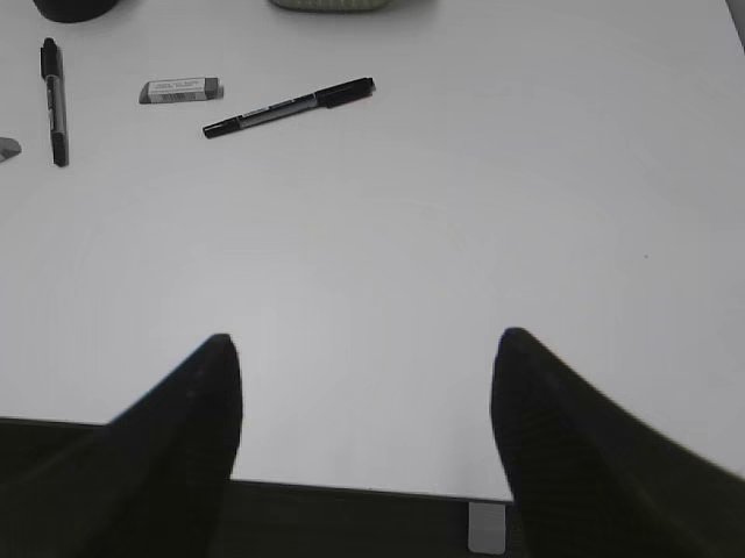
Query: Give the two-axis move, ignoring depth, that centers the gripper on the grey-and-white eraser at column 190, row 87.
Result: left: 13.3 centimeters, then up: 0.9 centimeters
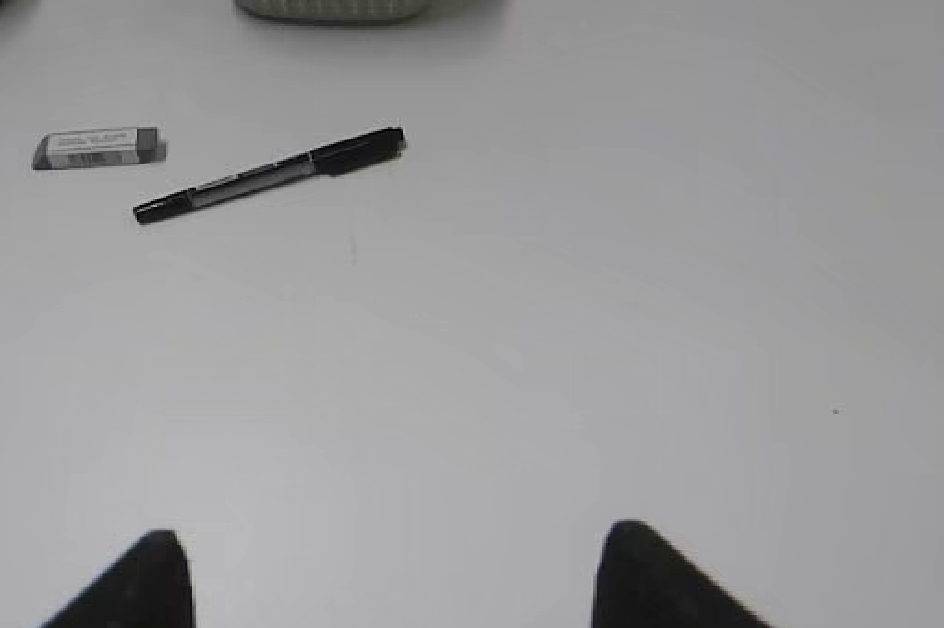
Query: Give the two-axis move, ignoring depth, that centers the gripper on the grey-and-white eraser at column 89, row 148.
Result: left: 14.5 centimeters, then up: 0.4 centimeters
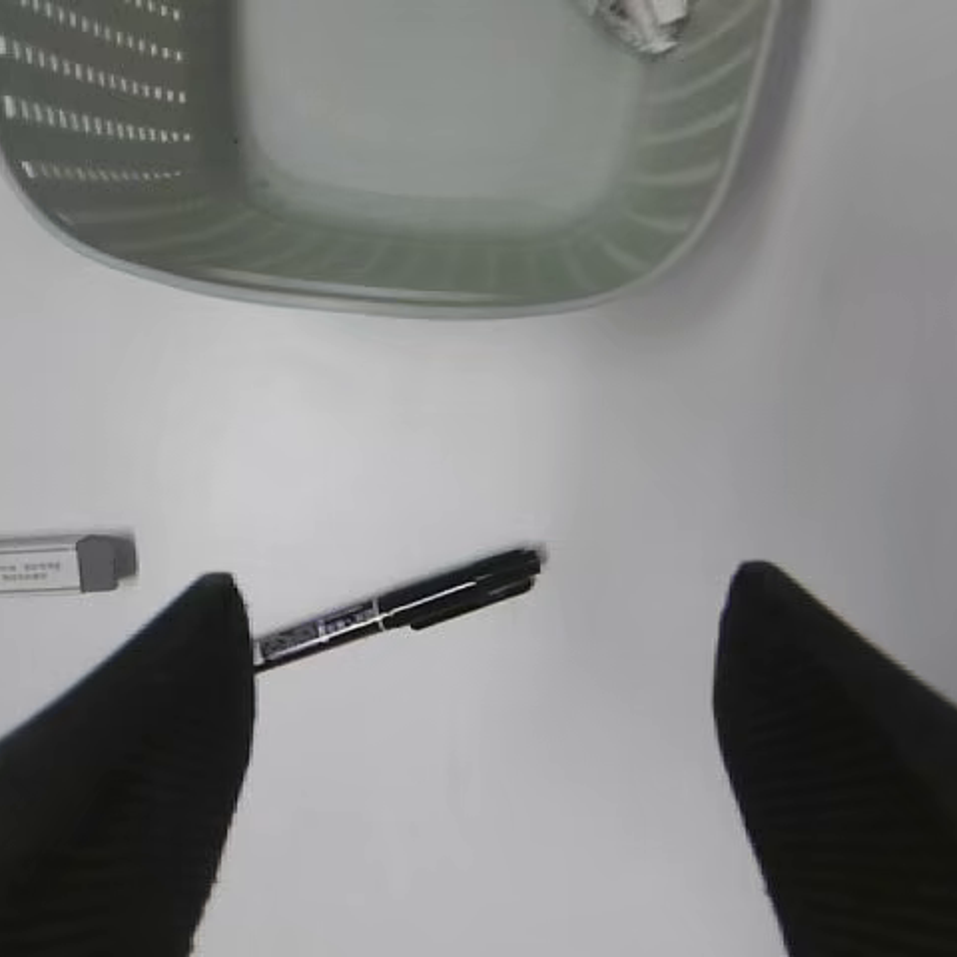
Query: Give the two-axis move, ignoring depth, that centers the gripper on the pale green plastic oval basket at column 409, row 158.
Result: left: 1.8 centimeters, then up: 3.2 centimeters
